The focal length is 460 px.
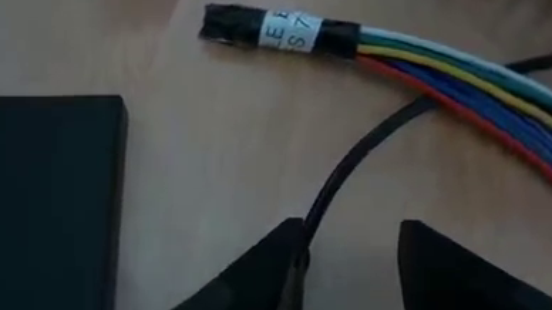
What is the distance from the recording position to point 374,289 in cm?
10.8

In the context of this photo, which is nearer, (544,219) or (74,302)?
(74,302)

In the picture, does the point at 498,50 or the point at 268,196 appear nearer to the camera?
the point at 268,196

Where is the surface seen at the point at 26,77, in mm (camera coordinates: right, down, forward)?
(-66, -21, 126)

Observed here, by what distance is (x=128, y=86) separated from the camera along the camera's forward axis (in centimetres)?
12.8

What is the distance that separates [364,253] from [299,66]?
58 mm

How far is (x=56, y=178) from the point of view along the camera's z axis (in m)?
0.109

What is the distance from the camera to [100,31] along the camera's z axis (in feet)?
0.446

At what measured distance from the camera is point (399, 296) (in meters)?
0.108

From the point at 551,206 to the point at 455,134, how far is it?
0.107 ft

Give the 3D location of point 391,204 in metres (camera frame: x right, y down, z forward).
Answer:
(0.030, 0.013, 0.119)

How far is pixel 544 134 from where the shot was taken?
128 mm

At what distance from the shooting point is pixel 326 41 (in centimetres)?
13.2

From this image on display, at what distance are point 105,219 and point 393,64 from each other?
0.088m

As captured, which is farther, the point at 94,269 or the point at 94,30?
the point at 94,30

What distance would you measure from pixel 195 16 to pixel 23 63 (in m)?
0.049

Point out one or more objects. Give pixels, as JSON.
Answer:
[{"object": "cables", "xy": [444, 67]}]

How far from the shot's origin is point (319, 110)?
0.427 feet
